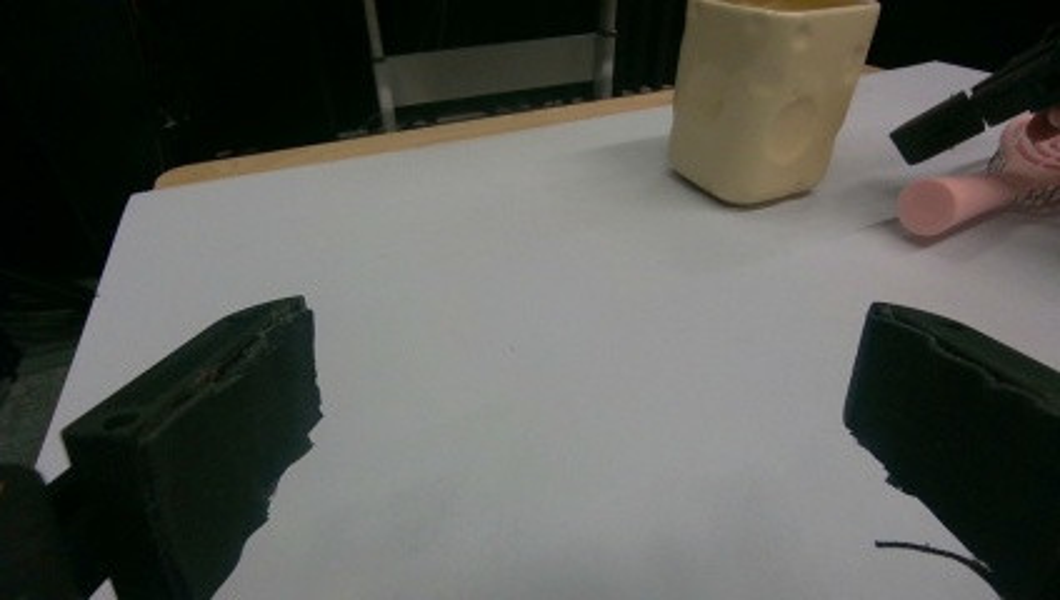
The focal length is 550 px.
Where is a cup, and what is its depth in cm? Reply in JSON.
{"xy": [771, 66], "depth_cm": 28.3}
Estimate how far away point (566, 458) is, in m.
0.193
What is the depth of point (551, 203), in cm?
34.8
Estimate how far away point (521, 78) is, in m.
1.793
